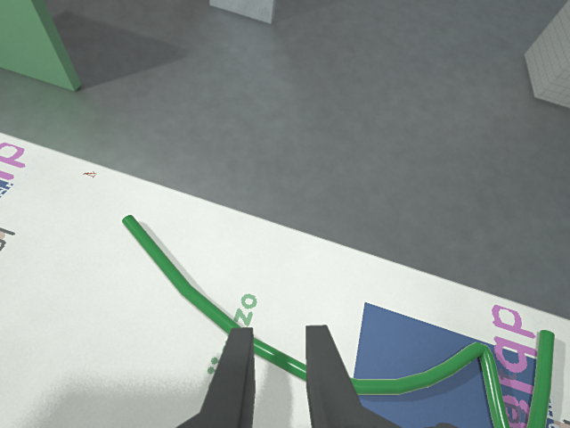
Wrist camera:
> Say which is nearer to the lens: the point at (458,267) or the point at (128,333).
the point at (128,333)
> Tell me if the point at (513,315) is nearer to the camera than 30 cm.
yes
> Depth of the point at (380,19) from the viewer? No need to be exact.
~171 cm
